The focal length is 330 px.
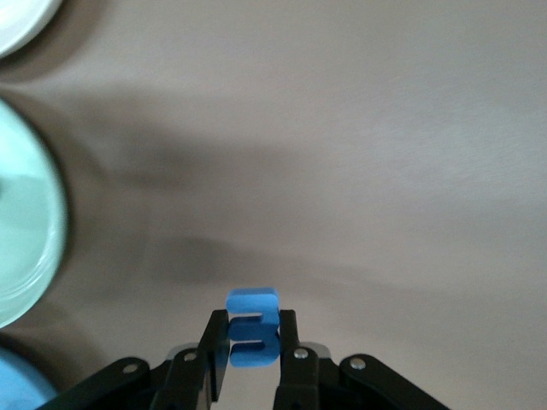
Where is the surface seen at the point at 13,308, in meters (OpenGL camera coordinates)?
(-0.210, -0.082, -0.263)

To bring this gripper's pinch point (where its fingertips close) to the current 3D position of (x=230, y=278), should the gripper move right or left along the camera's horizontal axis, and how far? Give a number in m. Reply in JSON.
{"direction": "left", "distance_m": 0.024}

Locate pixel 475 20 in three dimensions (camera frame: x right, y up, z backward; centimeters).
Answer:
(13.0, 12.1, -21.2)

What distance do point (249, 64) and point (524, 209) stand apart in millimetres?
216

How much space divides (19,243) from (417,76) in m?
0.334

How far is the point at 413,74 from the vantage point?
0.221 meters

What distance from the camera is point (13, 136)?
250 millimetres

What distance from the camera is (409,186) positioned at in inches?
9.15

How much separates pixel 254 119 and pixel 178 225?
0.099 m

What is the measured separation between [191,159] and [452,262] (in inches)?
8.06

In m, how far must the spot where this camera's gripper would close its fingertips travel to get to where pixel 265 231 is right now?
0.095

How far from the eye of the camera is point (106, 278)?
27.1 cm

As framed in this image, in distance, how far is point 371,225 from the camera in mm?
240

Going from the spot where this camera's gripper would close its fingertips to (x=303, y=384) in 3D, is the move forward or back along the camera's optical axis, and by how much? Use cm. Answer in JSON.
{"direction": "back", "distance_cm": 7.0}

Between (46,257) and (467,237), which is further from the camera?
(46,257)

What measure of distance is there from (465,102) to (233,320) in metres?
0.203

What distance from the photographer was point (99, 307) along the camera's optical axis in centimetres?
27.6

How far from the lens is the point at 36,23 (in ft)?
0.755

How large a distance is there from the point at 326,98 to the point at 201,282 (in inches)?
6.60

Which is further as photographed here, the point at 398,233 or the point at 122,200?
the point at 122,200

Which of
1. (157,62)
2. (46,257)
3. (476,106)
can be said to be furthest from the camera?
(46,257)

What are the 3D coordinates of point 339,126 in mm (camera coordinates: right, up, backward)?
(45, 56, -232)

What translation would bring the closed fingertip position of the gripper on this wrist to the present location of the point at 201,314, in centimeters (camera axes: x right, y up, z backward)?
(-4.9, -2.8, -10.2)

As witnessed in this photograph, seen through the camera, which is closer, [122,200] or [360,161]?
[360,161]

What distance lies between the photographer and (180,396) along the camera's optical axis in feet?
0.289

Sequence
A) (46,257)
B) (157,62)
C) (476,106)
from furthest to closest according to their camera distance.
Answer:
1. (46,257)
2. (157,62)
3. (476,106)

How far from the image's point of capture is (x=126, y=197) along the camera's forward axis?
258 mm
